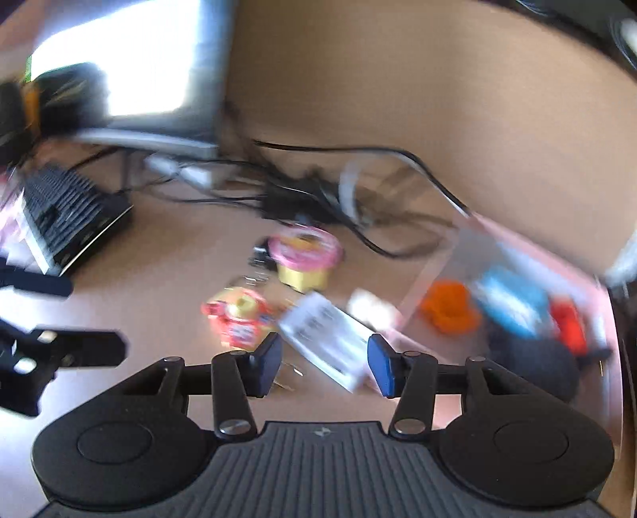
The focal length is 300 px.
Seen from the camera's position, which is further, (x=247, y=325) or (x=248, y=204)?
(x=248, y=204)

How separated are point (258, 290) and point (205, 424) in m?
0.130

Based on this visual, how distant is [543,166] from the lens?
23.9 cm

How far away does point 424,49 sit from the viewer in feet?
0.770

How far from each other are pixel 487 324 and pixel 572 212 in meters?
0.195

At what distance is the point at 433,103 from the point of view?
0.267 meters

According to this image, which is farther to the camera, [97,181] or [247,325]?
[97,181]

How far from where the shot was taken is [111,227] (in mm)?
277

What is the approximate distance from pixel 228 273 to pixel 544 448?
0.894ft

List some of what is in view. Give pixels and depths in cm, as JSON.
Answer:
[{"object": "blue packet", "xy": [514, 303], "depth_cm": 19.2}, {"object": "white pack", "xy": [331, 339], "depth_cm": 21.4}]

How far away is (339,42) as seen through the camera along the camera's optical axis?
270 millimetres

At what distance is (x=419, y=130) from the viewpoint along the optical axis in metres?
0.292

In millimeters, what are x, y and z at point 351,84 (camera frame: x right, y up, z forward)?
(32, 214, 297)

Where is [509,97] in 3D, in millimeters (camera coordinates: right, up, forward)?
(190, 174, 220)

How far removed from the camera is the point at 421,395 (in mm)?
69

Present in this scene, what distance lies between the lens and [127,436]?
0.044 metres

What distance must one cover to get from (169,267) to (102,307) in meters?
0.083

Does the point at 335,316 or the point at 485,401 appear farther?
the point at 335,316
